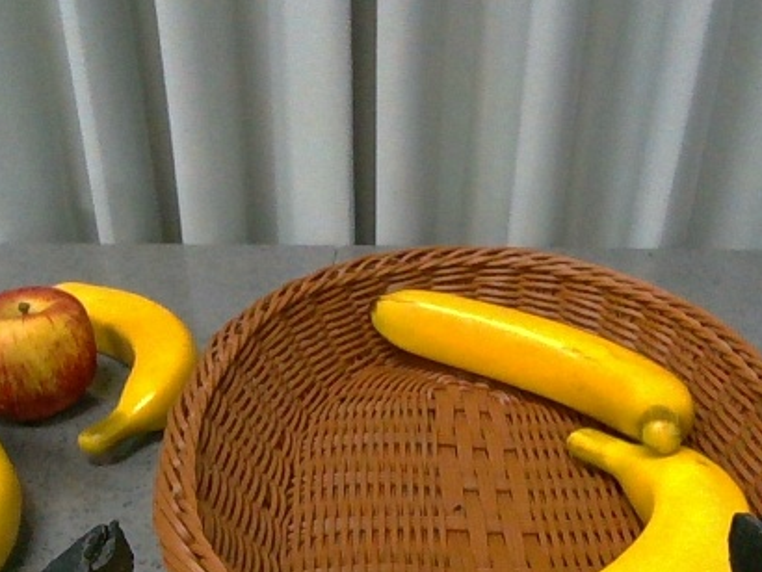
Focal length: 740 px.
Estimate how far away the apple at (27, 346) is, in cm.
39.8
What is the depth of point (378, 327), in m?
0.418
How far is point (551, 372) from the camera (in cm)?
36.8
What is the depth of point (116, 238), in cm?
65.8
